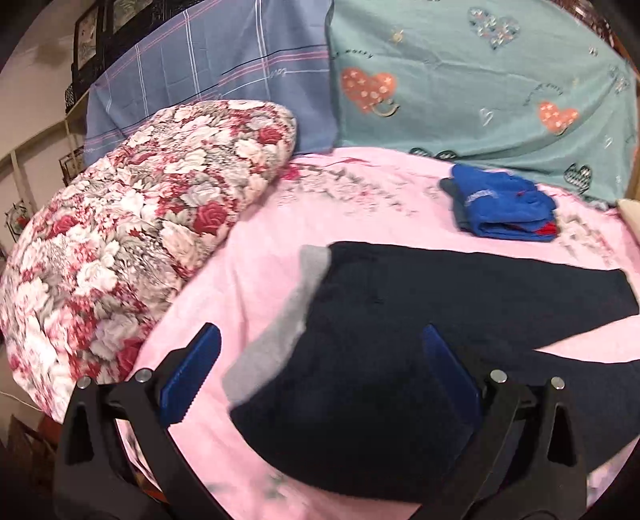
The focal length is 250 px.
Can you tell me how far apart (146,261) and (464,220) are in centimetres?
49.6

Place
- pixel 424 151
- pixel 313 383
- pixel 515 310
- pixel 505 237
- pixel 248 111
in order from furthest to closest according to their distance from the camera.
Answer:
pixel 424 151 > pixel 248 111 > pixel 505 237 > pixel 515 310 > pixel 313 383

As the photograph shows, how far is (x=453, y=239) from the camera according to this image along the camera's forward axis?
36.9 cm

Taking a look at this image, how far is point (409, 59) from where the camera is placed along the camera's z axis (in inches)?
17.98

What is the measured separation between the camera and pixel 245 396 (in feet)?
0.586

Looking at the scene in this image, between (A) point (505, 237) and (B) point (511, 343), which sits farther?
(A) point (505, 237)

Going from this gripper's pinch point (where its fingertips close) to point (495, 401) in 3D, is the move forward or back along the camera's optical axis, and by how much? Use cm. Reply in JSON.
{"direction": "back", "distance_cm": 7.9}

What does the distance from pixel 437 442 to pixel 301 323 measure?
6.82 inches

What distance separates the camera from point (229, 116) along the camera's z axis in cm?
51.5

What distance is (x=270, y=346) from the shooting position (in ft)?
0.684

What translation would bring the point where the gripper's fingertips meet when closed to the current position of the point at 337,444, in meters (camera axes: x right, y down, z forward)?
(0.014, 0.109, 0.017)

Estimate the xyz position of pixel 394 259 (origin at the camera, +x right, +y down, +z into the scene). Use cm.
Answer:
(9.9, 0.5, 31.7)

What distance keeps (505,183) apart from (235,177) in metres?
0.525

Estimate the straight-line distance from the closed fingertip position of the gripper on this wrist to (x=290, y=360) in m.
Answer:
0.100

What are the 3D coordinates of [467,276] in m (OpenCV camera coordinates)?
(0.198, 0.028, 0.287)

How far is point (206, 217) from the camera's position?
35.9cm

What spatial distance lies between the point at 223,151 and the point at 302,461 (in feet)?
1.662

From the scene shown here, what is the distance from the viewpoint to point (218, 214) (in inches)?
15.12

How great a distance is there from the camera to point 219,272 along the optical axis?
0.353 m

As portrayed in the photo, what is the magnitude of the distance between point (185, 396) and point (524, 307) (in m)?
0.358

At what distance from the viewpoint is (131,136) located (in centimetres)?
51.1

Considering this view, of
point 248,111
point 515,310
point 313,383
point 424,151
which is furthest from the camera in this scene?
point 424,151

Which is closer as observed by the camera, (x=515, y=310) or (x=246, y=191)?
(x=515, y=310)

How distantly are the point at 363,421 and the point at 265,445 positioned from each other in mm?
79

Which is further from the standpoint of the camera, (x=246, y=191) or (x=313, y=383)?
(x=246, y=191)

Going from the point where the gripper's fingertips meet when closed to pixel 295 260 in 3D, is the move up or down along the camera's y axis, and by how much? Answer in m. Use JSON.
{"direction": "up", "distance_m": 0.028}

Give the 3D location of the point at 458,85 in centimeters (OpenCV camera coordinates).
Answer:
(36.7, -44.9, 45.9)
